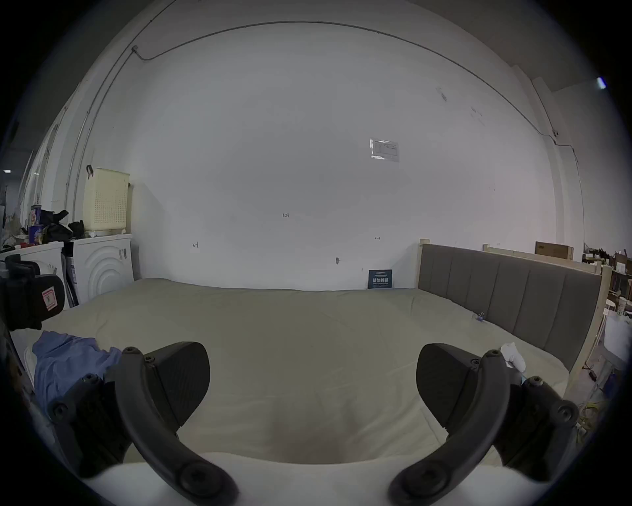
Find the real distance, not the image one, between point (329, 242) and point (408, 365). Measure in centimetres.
Approx. 86.9 cm.
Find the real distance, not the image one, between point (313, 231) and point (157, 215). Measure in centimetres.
Approx. 120.4 cm.
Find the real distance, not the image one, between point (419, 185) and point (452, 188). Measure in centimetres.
Approx. 35.8 cm.
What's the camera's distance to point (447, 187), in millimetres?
Approx. 1206 mm.
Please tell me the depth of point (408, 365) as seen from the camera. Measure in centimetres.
Approx. 42.6 cm.
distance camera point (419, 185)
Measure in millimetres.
Approx. 1190 mm.
